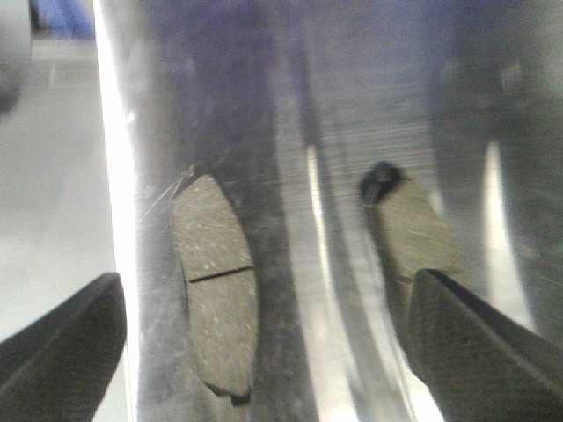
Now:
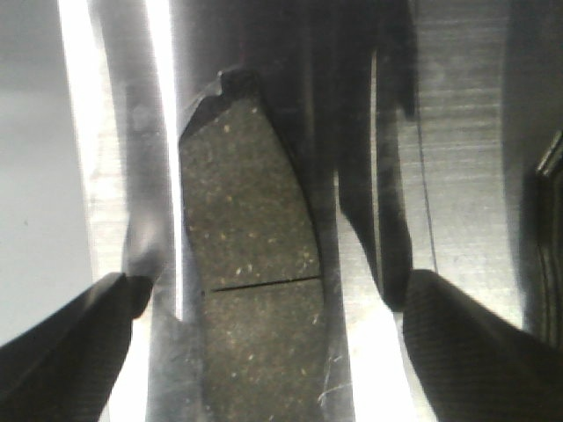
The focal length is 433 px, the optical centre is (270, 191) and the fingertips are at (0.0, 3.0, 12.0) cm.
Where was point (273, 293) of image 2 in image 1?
[226, 278]
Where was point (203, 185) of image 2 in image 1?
[185, 219]
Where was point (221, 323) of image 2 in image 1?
[198, 299]
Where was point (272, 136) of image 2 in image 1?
[220, 191]
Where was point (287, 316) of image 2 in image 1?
[236, 292]
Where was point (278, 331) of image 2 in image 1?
[231, 301]
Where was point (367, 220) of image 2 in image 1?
[278, 237]
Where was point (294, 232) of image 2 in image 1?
[236, 241]
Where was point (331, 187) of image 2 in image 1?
[257, 221]
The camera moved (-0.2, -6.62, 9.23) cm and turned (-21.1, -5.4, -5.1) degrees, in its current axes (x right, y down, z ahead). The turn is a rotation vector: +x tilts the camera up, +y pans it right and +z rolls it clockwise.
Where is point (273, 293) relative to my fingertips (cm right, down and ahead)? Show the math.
Same point in image 1: (226, 278)
Lens distortion: small
Corrected for the turn = (226, 278) rotated by (21.1, 5.4, 5.1) degrees = (267, 114)
Parallax in y = 114 - 293 = -179 px
Pixels from centre = 114 - 191 = -77 px
Depth = (focal length * move down - pixels from centre * move ahead) / parallax = (433 * (-6.62) - (-77) * 9.23) / (-179) = (-2866.46 - (-710.71)) / (-179) = -2155.75 / (-179) = 12.0 cm
Right of the camera = (x - centre x) * depth / focal length = (273 - 270) * 12.0 / 433 = 0.1 cm
Down from the camera = (y - centre y) * depth / focal length = (293 - 191) * 12.0 / 433 = 2.8 cm
Offset = (right, down, depth) - fingertips = (0.1, 2.8, 12.0) - (0.0, 3.0, 12.0) = (0.1, -0.2, 0.0) cm
Between the fingers? yes
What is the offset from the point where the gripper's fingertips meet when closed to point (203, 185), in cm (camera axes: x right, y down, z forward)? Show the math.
Same point in image 1: (185, 219)
Lens distortion: small
Corrected for the turn = (185, 219) rotated by (21.1, 5.4, 5.1) degrees = (229, 50)
Parallax in y = 50 - 185 = -135 px
Pixels from centre = 50 - 191 = -141 px
Depth = (focal length * move down - pixels from centre * move ahead) / parallax = (433 * (-6.62) - (-141) * 9.23) / (-135) = (-2866.46 - (-1301.43)) / (-135) = -1565.03 / (-135) = 11.6 cm
Right of the camera = (x - centre x) * depth / focal length = (203 - 270) * 11.6 / 433 = -1.8 cm
Down from the camera = (y - centre y) * depth / focal length = (185 - 191) * 11.6 / 433 = -0.2 cm
Offset = (right, down, depth) - fingertips = (-1.8, -0.2, 11.6) - (0.0, 3.0, 12.0) = (-1.8, -3.2, -0.4) cm
Between the fingers? no
